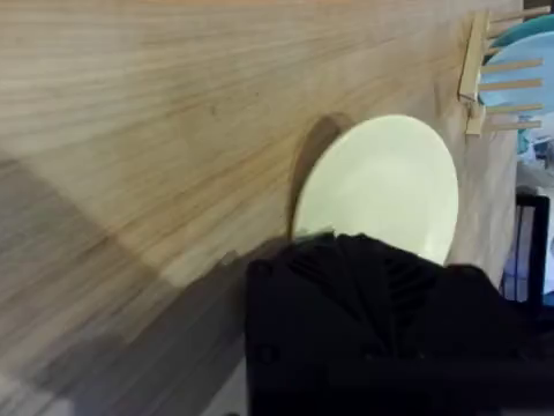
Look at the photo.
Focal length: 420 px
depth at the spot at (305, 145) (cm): 20.0
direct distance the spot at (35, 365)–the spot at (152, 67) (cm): 8.9
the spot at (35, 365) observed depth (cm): 9.9
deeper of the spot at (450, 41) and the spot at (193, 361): spot at (450, 41)
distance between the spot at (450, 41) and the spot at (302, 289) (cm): 37.7
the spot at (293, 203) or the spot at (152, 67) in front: spot at (152, 67)
